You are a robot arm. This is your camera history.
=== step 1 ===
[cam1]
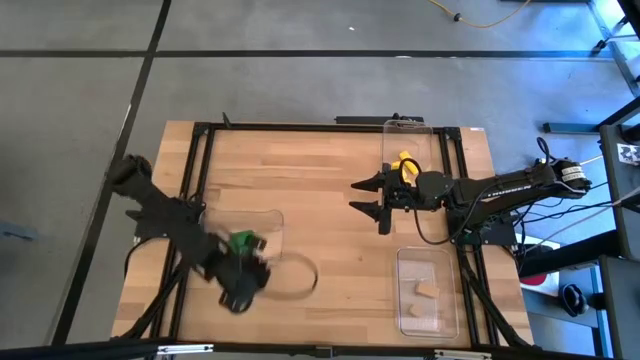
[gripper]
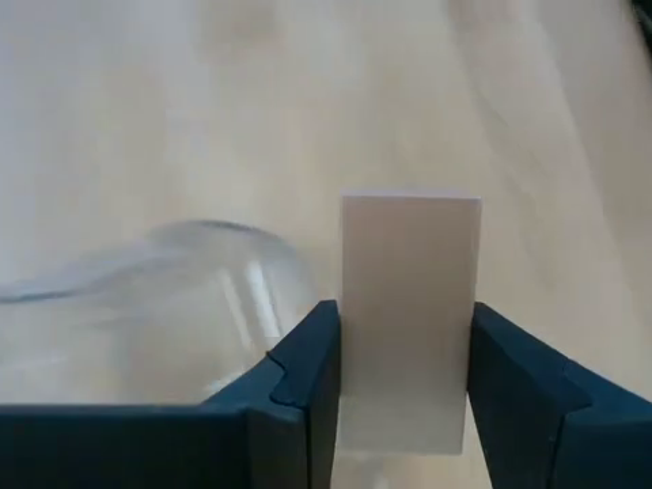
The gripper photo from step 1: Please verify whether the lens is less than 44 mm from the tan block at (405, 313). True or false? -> false
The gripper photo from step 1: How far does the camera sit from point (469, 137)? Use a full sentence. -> The distance between the lens and point (469, 137) is 260 mm.
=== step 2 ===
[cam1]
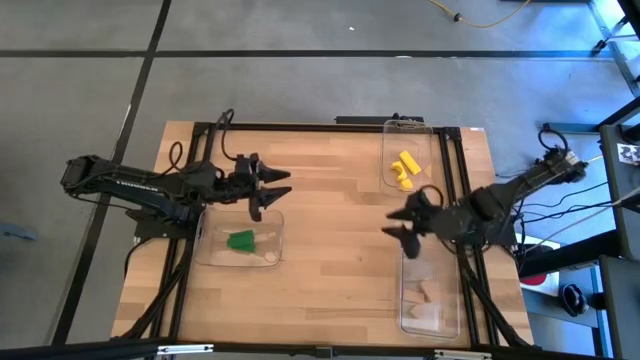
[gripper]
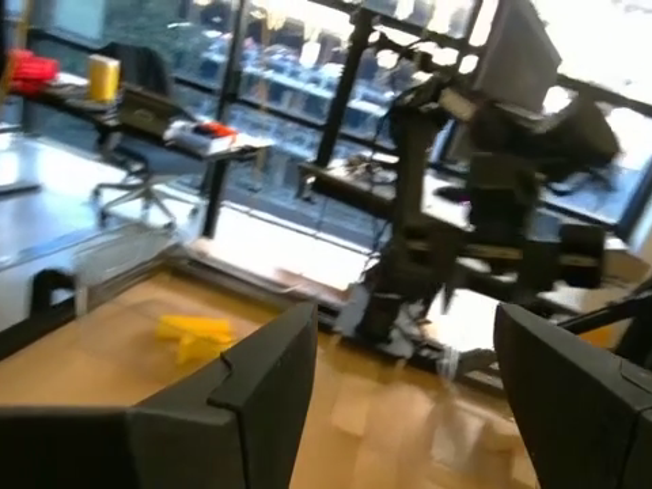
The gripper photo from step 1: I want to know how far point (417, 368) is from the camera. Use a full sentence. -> By my estimate, point (417, 368) is 94 mm from the camera.
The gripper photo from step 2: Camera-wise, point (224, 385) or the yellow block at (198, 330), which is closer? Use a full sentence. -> Between point (224, 385) and the yellow block at (198, 330), the one closer to the camera is point (224, 385).
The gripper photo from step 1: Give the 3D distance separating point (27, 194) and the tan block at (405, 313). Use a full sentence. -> Taking depth into account, point (27, 194) and the tan block at (405, 313) are 306 mm apart.
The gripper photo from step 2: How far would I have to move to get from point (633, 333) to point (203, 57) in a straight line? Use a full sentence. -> The direct distance between point (633, 333) and point (203, 57) works out to 3603 mm.
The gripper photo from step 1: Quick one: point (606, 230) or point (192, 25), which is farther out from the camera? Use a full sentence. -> Measured from the camera, the farther of point (192, 25) and point (606, 230) is point (192, 25).
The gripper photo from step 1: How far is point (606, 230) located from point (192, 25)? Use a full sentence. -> The 3D distance between point (606, 230) and point (192, 25) comes to 286 mm.
